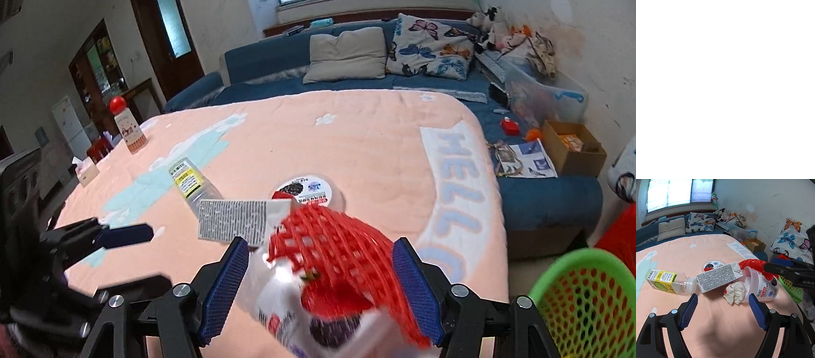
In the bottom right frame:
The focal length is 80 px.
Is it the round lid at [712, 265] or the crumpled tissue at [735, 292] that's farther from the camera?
The round lid

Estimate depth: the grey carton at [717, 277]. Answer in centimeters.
18.2 centimeters

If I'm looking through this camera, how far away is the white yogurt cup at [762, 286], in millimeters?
171 millimeters

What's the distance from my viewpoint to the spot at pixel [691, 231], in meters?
1.455 meters

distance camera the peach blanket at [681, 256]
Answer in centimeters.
33.8 centimeters

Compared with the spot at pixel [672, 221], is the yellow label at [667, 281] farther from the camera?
No

